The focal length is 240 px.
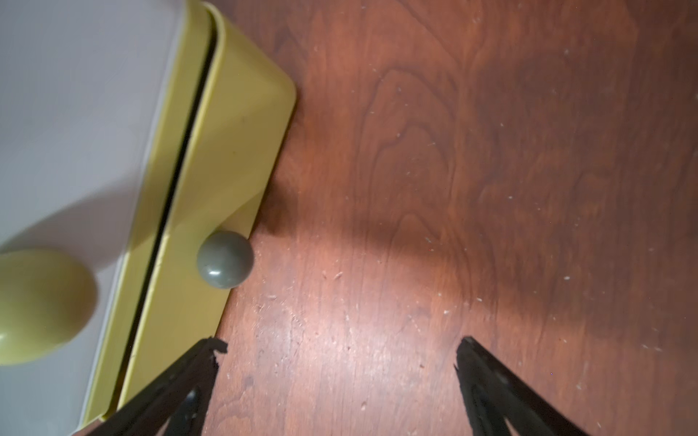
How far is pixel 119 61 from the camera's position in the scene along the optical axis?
0.080 m

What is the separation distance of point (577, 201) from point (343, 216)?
0.110 m

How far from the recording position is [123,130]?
3.37 inches

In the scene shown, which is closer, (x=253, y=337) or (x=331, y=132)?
(x=331, y=132)

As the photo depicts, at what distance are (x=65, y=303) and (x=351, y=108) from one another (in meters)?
0.139

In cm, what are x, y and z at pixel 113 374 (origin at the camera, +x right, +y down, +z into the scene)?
(-10.7, 7.1, 11.6)

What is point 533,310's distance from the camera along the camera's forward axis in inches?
4.57

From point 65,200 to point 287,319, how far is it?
119mm

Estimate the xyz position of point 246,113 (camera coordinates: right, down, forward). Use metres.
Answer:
(-0.043, -0.045, 0.116)

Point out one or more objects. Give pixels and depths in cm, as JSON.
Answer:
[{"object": "yellow drawer", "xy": [227, 132], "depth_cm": 11.1}]

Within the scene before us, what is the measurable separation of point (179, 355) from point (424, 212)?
0.538ft

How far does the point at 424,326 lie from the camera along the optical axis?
0.133 metres

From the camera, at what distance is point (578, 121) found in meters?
0.107

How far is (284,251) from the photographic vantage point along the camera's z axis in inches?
6.25

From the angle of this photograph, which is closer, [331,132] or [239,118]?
[239,118]

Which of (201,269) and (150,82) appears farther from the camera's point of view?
(201,269)

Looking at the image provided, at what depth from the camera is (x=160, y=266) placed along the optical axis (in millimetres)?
111

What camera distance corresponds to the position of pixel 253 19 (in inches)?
6.21
